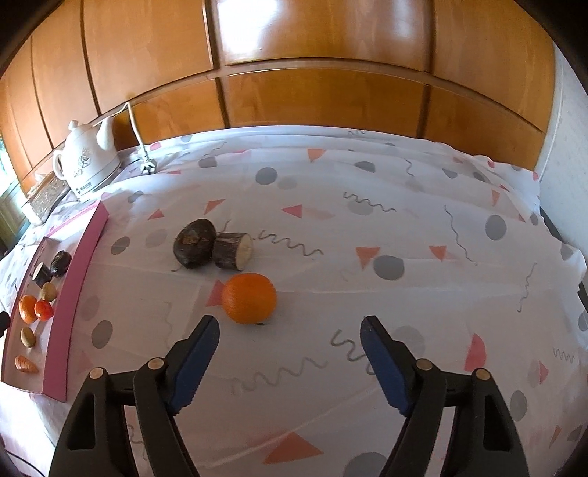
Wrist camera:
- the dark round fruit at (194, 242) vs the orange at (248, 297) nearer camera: The orange
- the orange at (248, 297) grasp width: 0.038 metres
